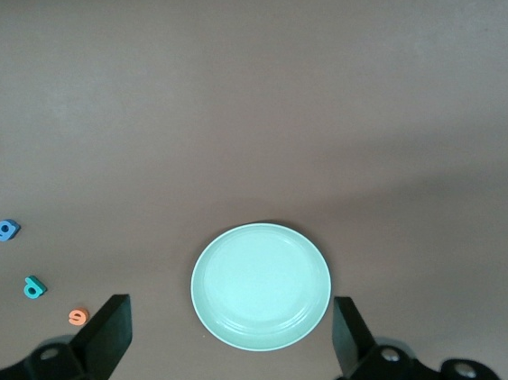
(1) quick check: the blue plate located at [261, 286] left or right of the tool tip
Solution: right
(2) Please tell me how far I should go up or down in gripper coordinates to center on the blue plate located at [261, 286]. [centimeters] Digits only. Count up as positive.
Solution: -14.2
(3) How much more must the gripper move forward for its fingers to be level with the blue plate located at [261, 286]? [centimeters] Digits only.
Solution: 33.8
